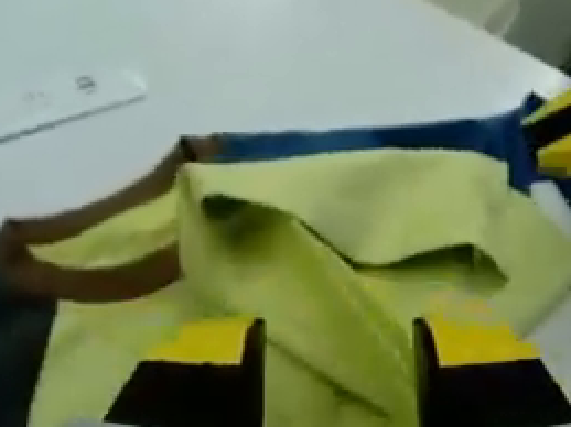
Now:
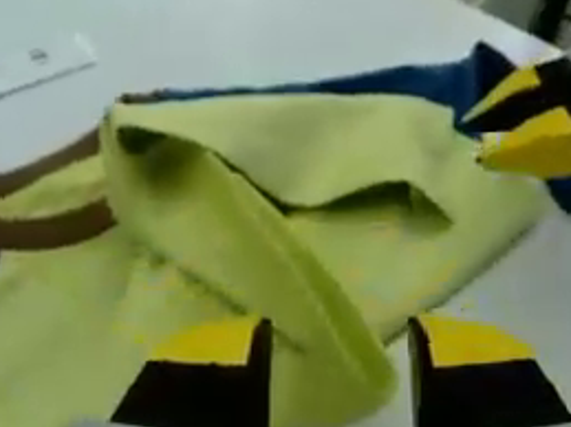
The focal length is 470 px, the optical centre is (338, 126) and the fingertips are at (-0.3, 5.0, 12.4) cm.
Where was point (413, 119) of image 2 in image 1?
[473, 178]
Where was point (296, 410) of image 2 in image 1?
out of view
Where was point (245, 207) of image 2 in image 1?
[330, 278]
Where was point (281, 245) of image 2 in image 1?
[357, 308]
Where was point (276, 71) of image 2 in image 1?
[329, 114]
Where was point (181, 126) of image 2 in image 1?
[265, 193]
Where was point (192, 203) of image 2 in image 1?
[274, 269]
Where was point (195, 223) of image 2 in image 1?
[276, 289]
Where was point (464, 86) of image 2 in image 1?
[516, 140]
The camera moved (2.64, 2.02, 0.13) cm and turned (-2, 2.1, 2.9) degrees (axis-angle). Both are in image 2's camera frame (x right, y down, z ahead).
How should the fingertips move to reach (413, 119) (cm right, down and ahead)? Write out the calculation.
In image 1: (473, 178)
Lens distortion: too large to triangulate
Estimated depth ~ 26.4 cm
Right of the camera = (x - centre x) * depth / focal length = (413 - 338) * 26.4 / 470 = 4.2 cm
Down from the camera = (y - centre y) * depth / focal length = (119 - 126) * 26.4 / 470 = -0.4 cm
Offset = (right, down, depth) - fingertips = (4.2, -0.4, 26.4) - (-0.3, 5.0, 12.4) = (4.5, -5.4, 14.0) cm
Between the fingers? no
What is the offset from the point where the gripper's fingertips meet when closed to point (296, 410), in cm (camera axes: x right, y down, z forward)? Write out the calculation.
In image 1: out of view, so can't triangulate
Estimated depth ~ 14.0 cm
Right of the camera ~ -1.4 cm
Down from the camera ~ 9.8 cm
Offset = (right, down, depth) - fingertips = (-1.4, 9.8, 14.0) - (-0.3, 5.0, 12.4) = (-1.1, 4.8, 1.6) cm
Between the fingers? no
